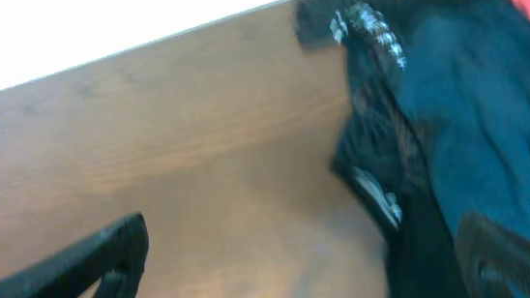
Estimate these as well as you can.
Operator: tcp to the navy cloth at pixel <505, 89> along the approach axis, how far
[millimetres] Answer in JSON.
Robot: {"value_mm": 298}
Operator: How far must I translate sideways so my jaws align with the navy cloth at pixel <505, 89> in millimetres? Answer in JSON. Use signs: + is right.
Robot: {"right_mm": 254}
